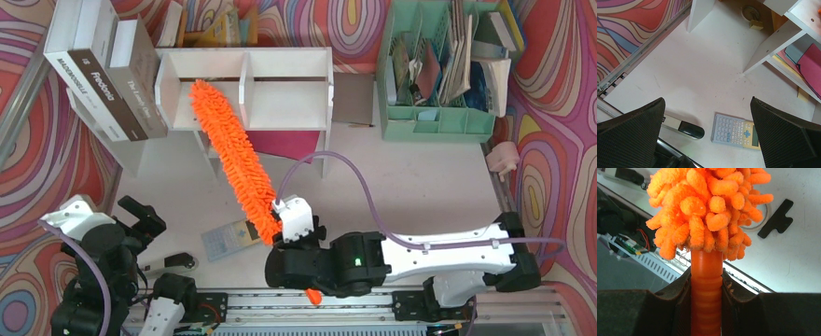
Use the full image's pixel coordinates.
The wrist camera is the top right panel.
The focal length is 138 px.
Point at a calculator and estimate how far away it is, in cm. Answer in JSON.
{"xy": [737, 131], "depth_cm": 40.2}
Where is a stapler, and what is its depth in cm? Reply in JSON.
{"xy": [682, 127], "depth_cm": 33.1}
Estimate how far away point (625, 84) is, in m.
0.373
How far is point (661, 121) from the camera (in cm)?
13.7
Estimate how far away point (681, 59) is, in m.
0.441
